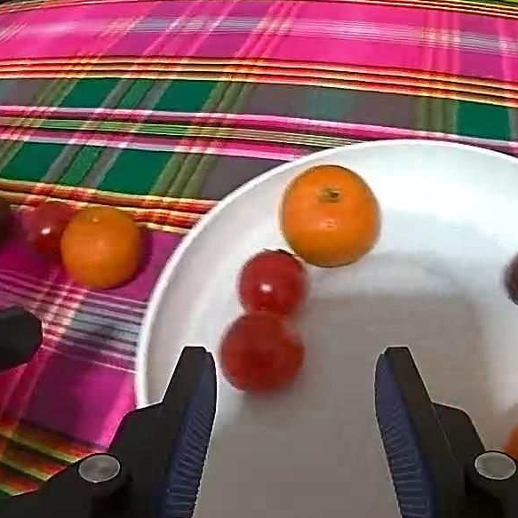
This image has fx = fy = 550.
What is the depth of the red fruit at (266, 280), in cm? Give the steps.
Actual size ≈ 2.5 cm
Edge pixels: (239, 276), (307, 287)
Apparent size = √((307 − 239)² + (287 − 276)²) = 69 px
Depth = focal length × actual size / apparent size = 550 × 2.5 / 69 = 19.9 cm
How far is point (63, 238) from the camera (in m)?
0.218
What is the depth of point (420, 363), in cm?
18.7
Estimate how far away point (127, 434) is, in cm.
8.8
